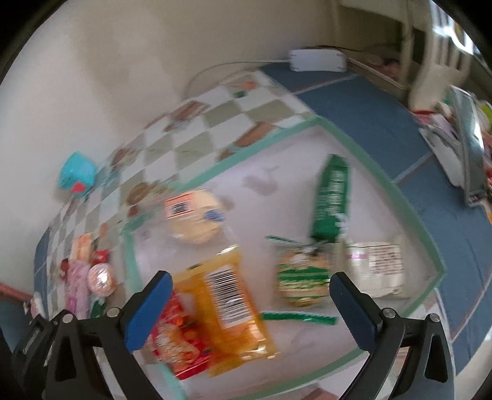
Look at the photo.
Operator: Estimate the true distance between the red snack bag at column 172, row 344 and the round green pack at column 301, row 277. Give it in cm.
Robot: 12.6
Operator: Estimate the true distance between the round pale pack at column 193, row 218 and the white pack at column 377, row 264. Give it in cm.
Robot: 16.7
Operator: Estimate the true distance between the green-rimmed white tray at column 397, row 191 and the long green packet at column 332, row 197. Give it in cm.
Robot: 7.7
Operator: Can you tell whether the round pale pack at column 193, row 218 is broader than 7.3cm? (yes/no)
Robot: No.
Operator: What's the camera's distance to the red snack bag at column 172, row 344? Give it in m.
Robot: 0.127
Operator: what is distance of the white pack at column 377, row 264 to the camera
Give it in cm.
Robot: 13.1
